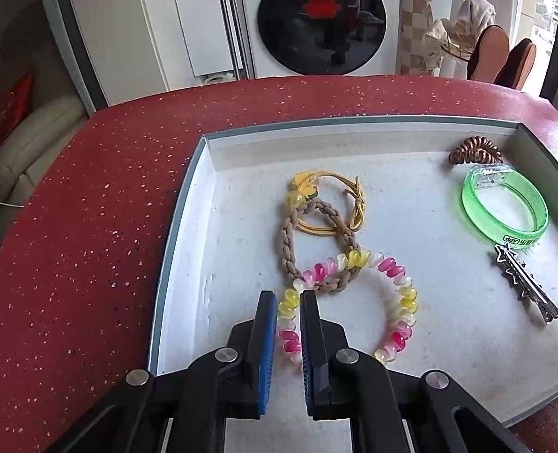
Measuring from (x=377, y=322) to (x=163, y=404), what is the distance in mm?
109

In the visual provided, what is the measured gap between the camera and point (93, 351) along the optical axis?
143 millimetres

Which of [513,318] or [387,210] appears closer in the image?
[513,318]

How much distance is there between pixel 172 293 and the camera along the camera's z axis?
133mm

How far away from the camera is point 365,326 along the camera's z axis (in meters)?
0.135

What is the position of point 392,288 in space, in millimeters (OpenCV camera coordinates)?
(61, 34, 145)

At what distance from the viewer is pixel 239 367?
0.247ft

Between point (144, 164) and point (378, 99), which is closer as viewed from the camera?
point (144, 164)

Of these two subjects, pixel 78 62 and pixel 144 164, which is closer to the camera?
pixel 144 164

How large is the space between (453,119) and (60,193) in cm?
40.0

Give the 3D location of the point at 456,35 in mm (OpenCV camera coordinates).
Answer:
(575, -631, 662)

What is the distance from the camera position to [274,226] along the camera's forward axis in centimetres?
18.5

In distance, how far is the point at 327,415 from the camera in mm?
64

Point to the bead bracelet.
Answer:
(380, 289)

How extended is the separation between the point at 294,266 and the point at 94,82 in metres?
1.069

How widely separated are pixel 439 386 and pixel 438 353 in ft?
0.238

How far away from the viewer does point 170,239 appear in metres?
0.147

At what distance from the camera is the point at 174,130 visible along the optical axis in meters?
0.292
